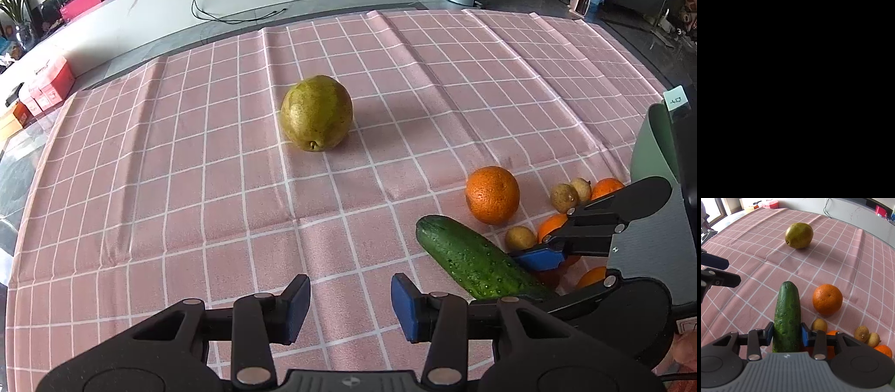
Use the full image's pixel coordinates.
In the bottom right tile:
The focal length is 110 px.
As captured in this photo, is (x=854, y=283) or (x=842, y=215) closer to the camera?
(x=854, y=283)

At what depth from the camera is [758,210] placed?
1.422 ft

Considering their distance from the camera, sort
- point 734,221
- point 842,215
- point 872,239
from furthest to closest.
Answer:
point 842,215
point 734,221
point 872,239

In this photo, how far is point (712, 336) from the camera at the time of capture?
15.1cm

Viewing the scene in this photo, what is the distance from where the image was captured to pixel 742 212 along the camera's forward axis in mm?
1515

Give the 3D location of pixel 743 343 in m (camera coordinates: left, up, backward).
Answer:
(0.045, -0.041, -0.079)

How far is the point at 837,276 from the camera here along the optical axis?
0.21m

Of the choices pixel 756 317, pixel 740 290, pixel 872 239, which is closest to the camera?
pixel 756 317

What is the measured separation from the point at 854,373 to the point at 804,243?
23.8cm

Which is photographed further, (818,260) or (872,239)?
(872,239)

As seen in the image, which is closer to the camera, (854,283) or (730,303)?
(730,303)

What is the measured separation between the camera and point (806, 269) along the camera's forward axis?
22.0 centimetres

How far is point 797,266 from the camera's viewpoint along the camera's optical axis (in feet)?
0.73

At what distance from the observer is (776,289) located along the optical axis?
0.20 m

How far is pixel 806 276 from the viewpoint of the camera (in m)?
0.21

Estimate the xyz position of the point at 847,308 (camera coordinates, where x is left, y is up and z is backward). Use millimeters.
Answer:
(-85, -23, -178)

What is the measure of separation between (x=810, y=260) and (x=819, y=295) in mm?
109

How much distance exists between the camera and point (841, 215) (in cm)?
110.6

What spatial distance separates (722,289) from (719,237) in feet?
0.97

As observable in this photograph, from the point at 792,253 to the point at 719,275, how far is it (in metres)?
0.18

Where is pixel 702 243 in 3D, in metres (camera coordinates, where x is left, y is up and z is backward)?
(1.194, 0.689, -0.908)

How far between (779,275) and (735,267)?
115 millimetres

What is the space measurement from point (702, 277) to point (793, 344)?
0.376 feet
